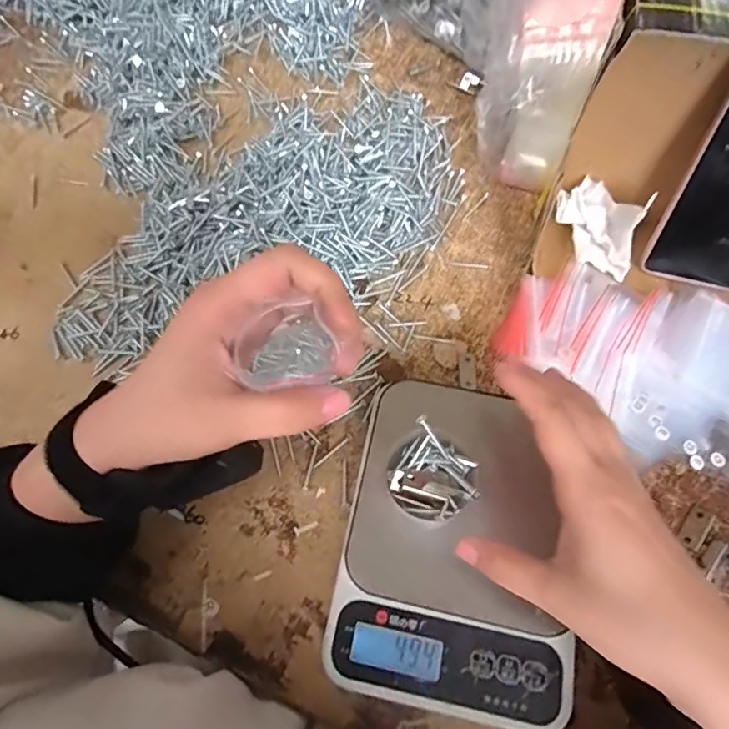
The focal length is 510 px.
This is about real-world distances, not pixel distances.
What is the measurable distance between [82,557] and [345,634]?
0.156 meters

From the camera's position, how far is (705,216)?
381mm

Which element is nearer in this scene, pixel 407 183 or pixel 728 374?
pixel 728 374

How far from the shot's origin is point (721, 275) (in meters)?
0.405

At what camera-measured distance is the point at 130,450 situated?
22.5cm

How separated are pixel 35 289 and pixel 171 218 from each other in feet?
0.420

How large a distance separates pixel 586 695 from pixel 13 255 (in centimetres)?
54.0

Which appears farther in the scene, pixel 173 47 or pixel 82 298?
pixel 173 47

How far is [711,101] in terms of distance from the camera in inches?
13.59

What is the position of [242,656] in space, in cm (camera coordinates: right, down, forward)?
(-7.7, 18.3, 31.9)

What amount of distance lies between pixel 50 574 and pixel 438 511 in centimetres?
21.6

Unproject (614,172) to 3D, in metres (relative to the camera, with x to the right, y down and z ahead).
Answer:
(0.198, -0.153, 0.404)

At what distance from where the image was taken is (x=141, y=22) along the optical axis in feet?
1.690

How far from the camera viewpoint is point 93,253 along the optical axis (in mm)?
434

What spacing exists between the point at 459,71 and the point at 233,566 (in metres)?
0.496

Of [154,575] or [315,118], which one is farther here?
[315,118]

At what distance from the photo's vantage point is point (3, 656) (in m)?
0.257

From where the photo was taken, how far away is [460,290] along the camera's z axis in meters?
0.419

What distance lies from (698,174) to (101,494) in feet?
1.399

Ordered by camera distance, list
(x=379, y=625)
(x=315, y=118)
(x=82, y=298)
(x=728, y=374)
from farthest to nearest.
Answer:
(x=315, y=118) → (x=82, y=298) → (x=728, y=374) → (x=379, y=625)

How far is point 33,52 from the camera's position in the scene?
1.748ft

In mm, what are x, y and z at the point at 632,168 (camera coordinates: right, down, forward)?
(210, -153, 398)

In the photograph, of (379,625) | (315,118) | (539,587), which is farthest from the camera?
(315,118)
